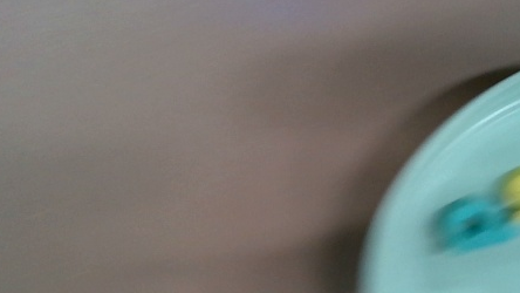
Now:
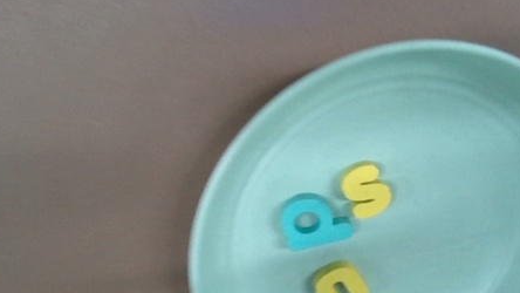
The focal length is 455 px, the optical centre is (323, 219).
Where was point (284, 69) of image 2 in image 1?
[459, 73]
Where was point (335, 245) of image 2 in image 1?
[488, 248]
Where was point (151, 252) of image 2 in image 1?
[307, 252]
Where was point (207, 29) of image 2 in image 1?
[389, 33]
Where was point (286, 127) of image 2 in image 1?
[463, 132]
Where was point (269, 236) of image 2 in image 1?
[427, 238]
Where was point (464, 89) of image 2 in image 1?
out of view
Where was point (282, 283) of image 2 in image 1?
[433, 284]
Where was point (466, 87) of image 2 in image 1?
out of view
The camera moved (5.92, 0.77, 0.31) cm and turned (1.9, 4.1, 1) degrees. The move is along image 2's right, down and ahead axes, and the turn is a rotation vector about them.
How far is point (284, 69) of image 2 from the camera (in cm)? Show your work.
Same point in image 1: (459, 73)
Lens distortion: small
Corrected for the turn = (459, 73) rotated by (-1.9, -4.1, -1) degrees = (421, 90)
Shift in x = 421 - 284 = 137 px
Pixels from centre = 421 - 323 = 98 px
Depth = (focal length * move right - pixels from centre * move ahead) / shift = (455 * 5.92 - 98 * 0.31) / 137 = (2693.6 - 30.38) / 137 = 2663.22 / 137 = 19.4 cm
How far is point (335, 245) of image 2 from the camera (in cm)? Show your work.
Same point in image 1: (488, 248)
Lens distortion: small
Corrected for the turn = (488, 248) rotated by (-1.9, -4.1, -1) degrees = (453, 260)
Shift in x = 453 - 335 = 118 px
Pixels from centre = 453 - 323 = 130 px
Depth = (focal length * move right - pixels from centre * move ahead) / shift = (455 * 5.92 - 130 * 0.31) / 118 = (2693.6 - 40.3) / 118 = 2653.3 / 118 = 22.5 cm
